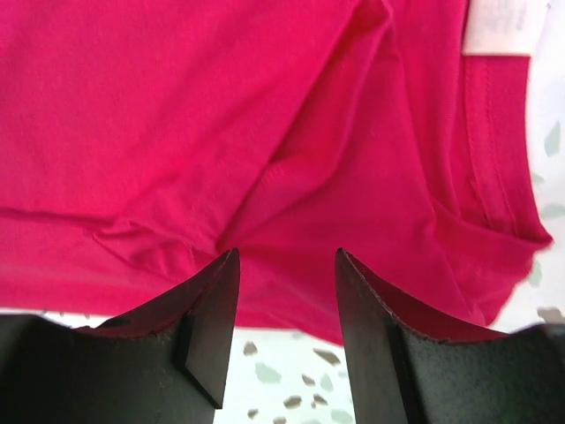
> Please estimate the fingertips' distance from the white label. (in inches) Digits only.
5.2
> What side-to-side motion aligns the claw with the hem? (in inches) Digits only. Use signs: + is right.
4.0
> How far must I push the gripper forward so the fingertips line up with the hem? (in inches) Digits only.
1.9
